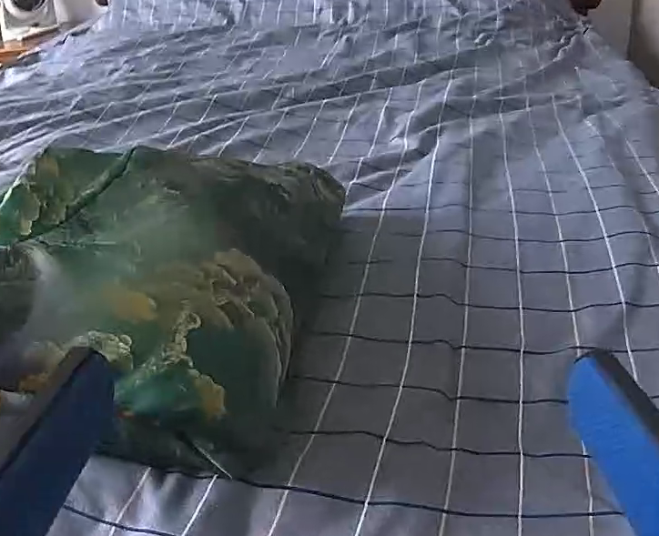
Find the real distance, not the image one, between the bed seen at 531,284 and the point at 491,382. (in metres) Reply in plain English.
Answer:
Best guess: 0.130 m.
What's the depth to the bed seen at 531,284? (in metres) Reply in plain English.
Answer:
The depth is 0.493 m.
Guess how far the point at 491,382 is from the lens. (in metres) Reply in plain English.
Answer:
Close to 0.405 m.
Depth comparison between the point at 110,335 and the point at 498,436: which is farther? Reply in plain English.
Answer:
The point at 498,436 is the more distant one.
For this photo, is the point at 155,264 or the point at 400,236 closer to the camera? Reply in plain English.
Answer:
Going with the point at 155,264.
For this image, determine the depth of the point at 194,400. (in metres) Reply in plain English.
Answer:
Maybe 0.299 m.
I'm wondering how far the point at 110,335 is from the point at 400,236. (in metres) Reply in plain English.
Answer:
It's about 0.328 m.
